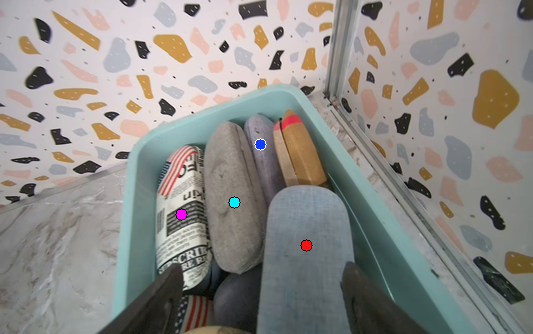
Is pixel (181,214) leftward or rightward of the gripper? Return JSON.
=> {"value": "left"}
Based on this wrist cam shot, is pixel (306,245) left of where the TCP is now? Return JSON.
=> {"value": false}
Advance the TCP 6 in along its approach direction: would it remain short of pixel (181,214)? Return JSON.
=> {"value": false}
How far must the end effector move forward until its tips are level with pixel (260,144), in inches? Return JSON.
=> {"value_in": 5.5}
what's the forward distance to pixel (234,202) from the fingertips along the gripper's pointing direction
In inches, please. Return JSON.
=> {"value_in": 2.9}
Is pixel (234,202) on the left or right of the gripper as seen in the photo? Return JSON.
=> {"value": "left"}
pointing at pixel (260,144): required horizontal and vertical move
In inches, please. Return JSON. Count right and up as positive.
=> {"right_in": -0.1, "up_in": 0.5}
